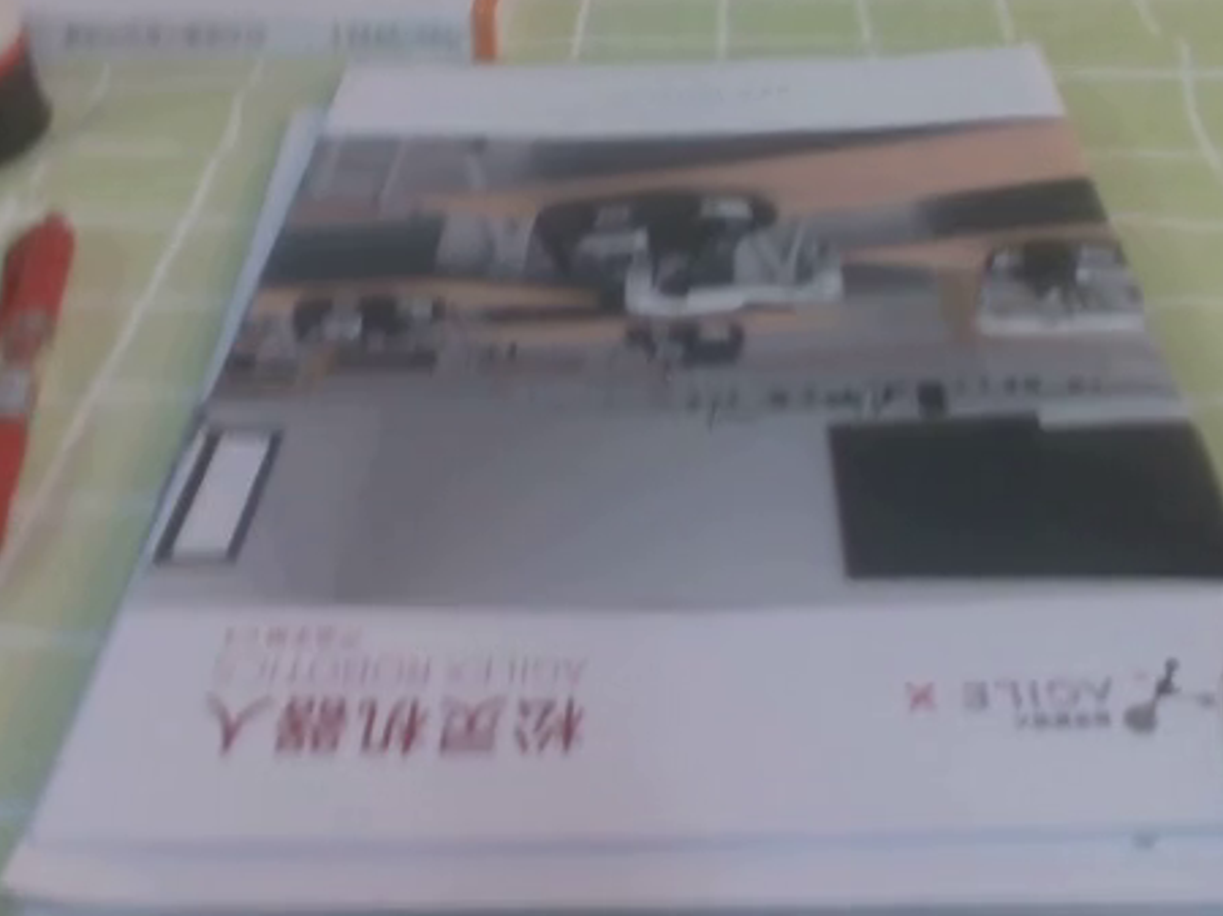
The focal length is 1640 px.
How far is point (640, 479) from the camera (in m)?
0.336
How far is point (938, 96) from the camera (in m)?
0.473
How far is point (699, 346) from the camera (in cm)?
37.4
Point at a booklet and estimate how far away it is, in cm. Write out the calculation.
Location: (694, 512)
Edge pixels: (168, 485), (1212, 482)
Size in the image = √((1212 - 168)² + (485 - 482)²) = 1044 px
True size ≈ 21.1 cm
Depth = focal length · true size / size in the image = 1640 · 21.1 / 1044 = 33.1 cm
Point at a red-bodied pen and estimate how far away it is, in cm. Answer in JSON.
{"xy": [36, 267], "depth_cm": 40.6}
